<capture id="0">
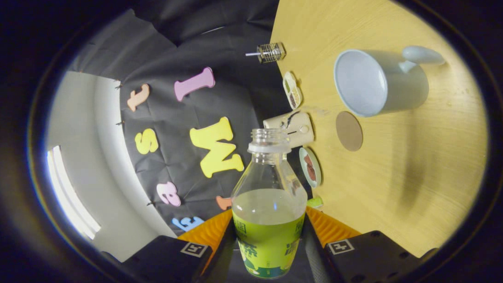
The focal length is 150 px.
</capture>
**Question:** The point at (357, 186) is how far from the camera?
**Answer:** 12.3 inches

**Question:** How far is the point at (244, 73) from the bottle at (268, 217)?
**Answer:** 32.9 inches

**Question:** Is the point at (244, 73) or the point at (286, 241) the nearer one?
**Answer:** the point at (286, 241)

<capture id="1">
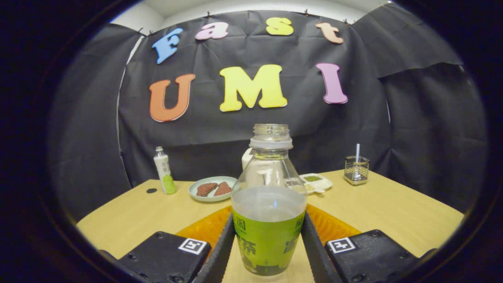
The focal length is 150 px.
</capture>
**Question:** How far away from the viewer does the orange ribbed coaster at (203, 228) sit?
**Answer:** 3.6 inches

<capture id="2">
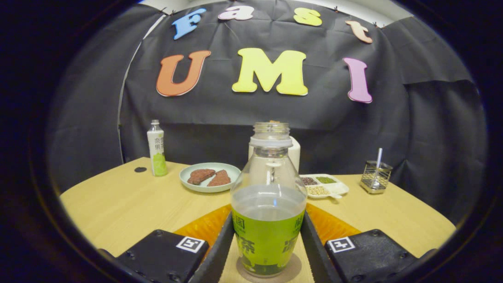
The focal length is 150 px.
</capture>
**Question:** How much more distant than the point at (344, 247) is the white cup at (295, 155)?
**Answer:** 11.0 inches

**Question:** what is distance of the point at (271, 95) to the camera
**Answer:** 23.8 inches

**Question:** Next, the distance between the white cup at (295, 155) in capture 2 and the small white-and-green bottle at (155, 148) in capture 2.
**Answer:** 16.9 inches

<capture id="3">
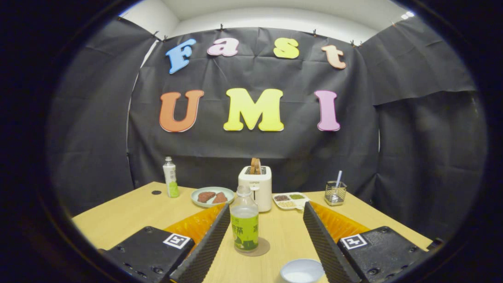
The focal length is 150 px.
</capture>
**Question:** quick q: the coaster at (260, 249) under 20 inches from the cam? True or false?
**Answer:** true

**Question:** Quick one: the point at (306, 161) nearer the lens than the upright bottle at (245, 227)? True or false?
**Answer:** false

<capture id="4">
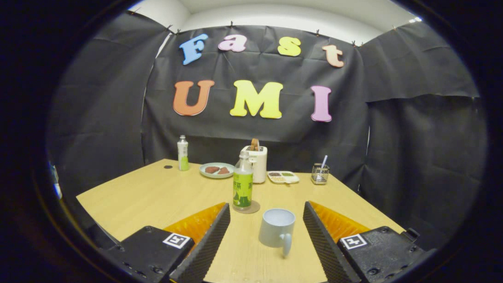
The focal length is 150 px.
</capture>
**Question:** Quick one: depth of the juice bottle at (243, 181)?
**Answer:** 17.0 inches

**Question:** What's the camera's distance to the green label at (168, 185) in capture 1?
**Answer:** 19.5 inches

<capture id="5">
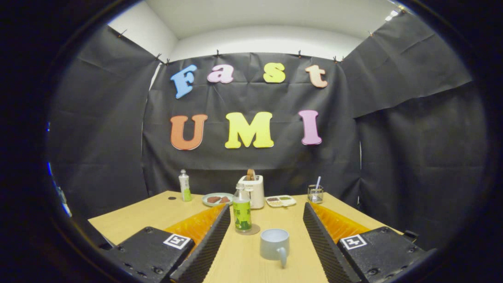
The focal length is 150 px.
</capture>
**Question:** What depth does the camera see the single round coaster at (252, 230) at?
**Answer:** 17.3 inches

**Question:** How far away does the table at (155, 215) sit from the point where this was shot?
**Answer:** 18.6 inches

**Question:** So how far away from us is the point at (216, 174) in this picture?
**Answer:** 38.9 inches

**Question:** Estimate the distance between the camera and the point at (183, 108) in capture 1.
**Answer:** 28.2 inches

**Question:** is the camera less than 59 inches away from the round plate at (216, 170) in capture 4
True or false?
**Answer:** true

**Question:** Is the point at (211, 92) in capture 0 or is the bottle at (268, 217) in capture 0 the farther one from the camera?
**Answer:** the point at (211, 92) in capture 0

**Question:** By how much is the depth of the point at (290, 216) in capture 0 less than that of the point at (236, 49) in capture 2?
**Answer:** 20.6 inches

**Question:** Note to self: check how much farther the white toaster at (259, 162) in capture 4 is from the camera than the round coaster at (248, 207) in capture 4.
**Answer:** 9.1 inches

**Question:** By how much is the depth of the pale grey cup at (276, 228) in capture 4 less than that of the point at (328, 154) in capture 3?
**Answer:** 21.8 inches

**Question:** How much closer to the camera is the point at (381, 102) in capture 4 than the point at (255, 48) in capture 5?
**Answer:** 18.7 inches

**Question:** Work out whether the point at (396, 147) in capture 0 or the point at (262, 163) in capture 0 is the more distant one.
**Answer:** the point at (396, 147) in capture 0

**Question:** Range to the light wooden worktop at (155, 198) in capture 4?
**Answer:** 15.5 inches

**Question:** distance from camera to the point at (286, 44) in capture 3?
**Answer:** 33.4 inches

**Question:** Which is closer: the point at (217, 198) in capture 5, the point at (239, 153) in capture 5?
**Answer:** the point at (217, 198) in capture 5

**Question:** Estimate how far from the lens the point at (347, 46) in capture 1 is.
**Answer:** 25.7 inches

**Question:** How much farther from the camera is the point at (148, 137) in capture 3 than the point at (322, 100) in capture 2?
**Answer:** 8.5 inches

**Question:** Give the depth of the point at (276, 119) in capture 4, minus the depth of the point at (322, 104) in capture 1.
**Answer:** 10.5 inches

